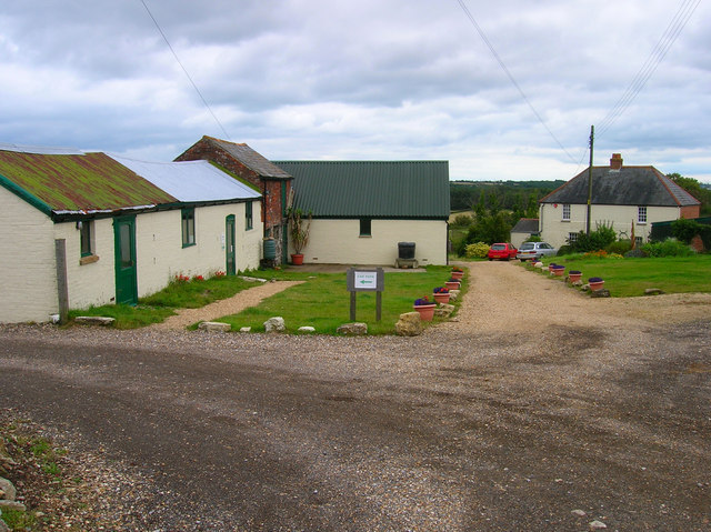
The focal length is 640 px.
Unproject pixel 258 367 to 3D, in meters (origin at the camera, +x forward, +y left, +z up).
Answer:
(10.19, 1.54, -1.60)

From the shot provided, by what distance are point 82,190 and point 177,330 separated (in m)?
4.80

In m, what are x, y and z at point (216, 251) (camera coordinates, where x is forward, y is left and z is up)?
(23.06, 5.00, 0.52)

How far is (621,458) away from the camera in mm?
6602

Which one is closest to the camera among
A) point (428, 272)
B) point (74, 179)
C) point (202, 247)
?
point (74, 179)

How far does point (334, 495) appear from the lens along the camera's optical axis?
570 centimetres

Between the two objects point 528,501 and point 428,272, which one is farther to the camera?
point 428,272

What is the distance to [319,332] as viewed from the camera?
13.1 meters

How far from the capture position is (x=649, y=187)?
174ft

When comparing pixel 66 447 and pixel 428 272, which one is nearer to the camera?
pixel 66 447

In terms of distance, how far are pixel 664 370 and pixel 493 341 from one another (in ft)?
10.7

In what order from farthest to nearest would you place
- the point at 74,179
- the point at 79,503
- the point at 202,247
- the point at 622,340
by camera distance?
the point at 202,247 → the point at 74,179 → the point at 622,340 → the point at 79,503

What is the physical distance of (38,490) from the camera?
5508mm

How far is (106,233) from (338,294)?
294 inches

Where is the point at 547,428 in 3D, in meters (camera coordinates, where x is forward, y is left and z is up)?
(7.46, -2.22, -1.88)

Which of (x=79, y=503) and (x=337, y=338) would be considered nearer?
(x=79, y=503)

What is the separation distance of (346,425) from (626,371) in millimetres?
5239

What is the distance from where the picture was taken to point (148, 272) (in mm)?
17594

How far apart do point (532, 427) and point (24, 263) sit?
1092 centimetres

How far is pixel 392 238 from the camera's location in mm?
33688

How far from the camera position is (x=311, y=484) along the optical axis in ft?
19.4

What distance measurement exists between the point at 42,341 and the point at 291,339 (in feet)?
14.8

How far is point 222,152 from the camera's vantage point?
28.6 metres
